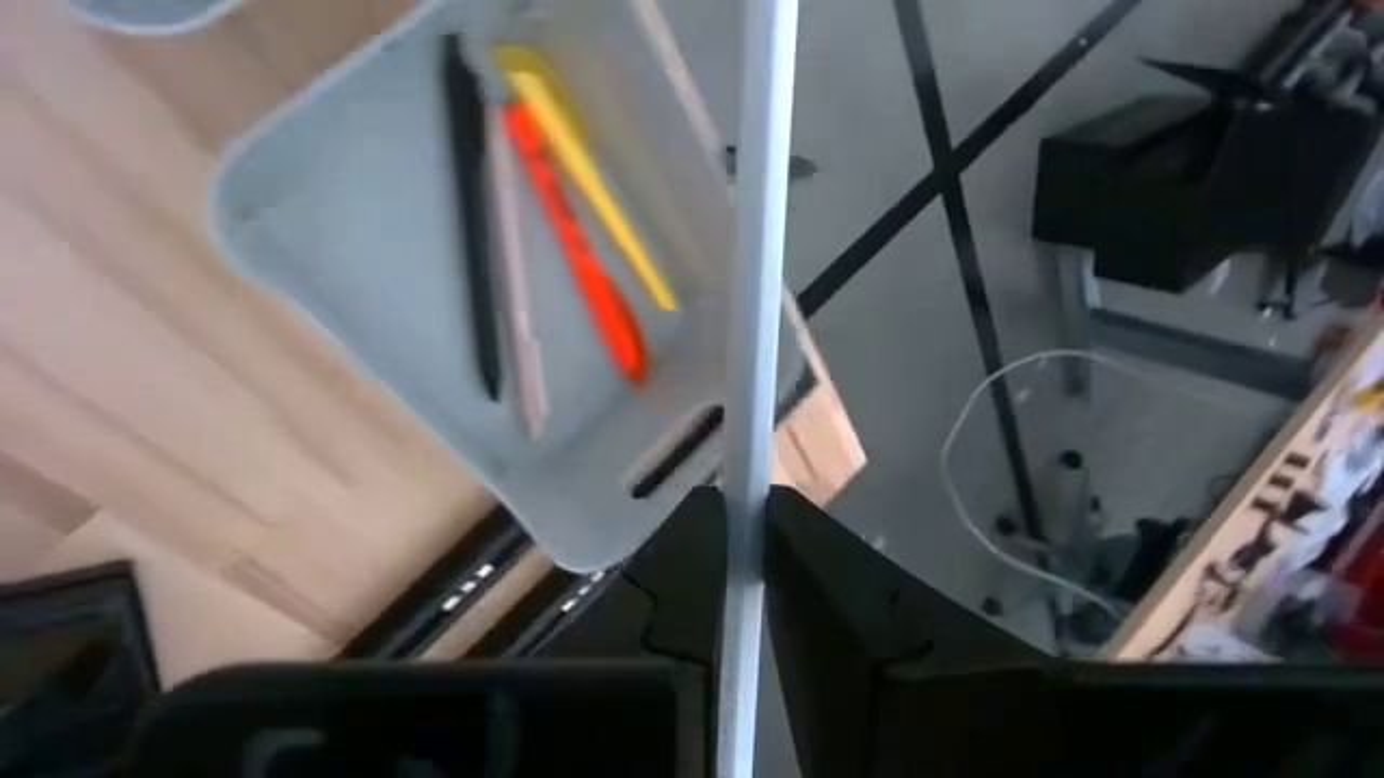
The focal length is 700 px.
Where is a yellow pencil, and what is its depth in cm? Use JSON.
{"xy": [530, 76], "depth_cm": 26.7}
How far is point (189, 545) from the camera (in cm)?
26.9
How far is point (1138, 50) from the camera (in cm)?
193.5
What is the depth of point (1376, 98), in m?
1.91
